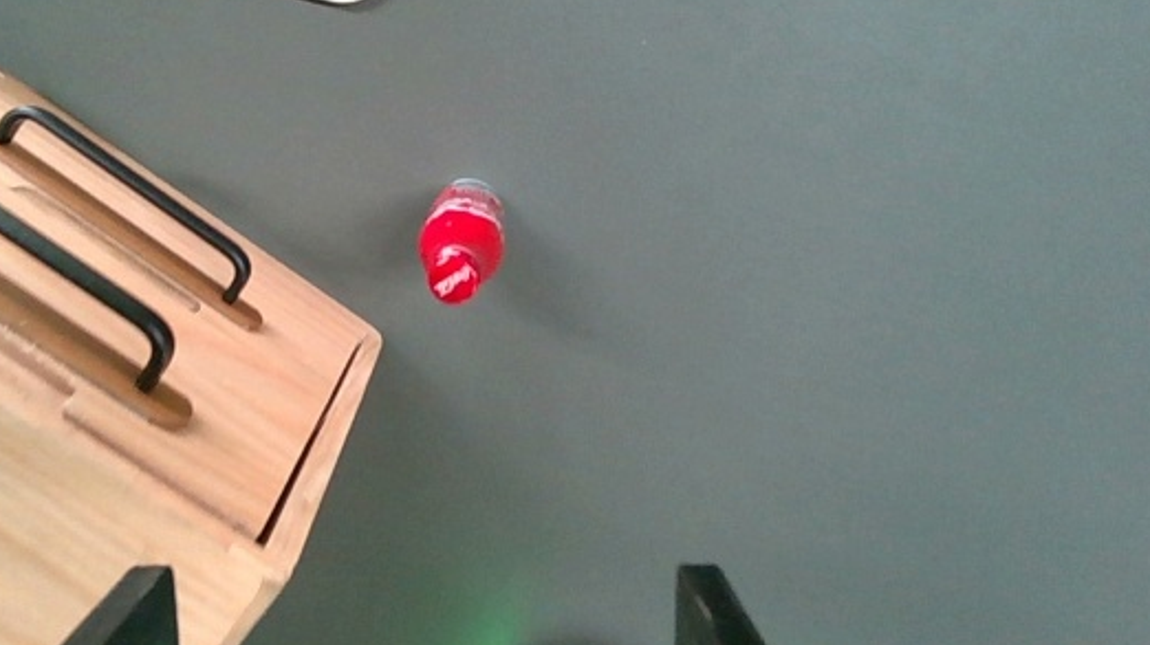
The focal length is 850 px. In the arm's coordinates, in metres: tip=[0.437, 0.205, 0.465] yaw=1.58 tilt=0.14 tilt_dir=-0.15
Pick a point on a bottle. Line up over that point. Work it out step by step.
Bottle: pixel (463, 232)
Where the gripper would land: (469, 219)
Offset right in the picture: about -0.003 m
Offset up in the picture: about -0.006 m
Picture right, in the arm's axes = (cos(yaw), sin(yaw)) = (cos(1.58), sin(1.58)) = (-0.009, 1.000)
Picture up, in the arm's axes = (-sin(yaw), cos(yaw)) = (-1.000, -0.009)
Move = offset right * picture right + offset up * picture up = -0.003 * (-0.009, 1.000) + (-0.006) * (-1.000, -0.009) = (0.006, -0.003) m
Goal = tip + move = (0.437, 0.205) + (0.006, -0.003) = (0.443, 0.202) m
Length of the move = sqrt(0.006^2 + (-0.003)^2) = 0.007 m
Lined up before the move (within 0.02 m)? 0.007 < 0.02, so yes
